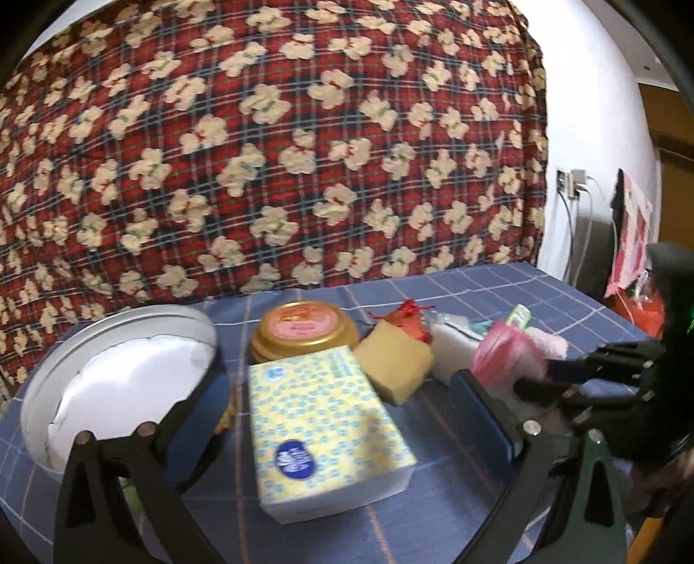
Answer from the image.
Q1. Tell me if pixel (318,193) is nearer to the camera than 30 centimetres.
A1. No.

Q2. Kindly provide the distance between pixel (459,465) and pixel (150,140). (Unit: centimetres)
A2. Approximately 56.3 centimetres.

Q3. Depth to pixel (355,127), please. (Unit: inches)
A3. Approximately 15.2 inches.

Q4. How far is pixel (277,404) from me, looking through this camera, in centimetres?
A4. The depth is 17.1 centimetres.

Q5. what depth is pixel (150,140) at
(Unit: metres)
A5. It's roughly 0.286 metres from the lens.

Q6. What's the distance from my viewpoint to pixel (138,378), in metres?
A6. Looks like 0.245 metres.

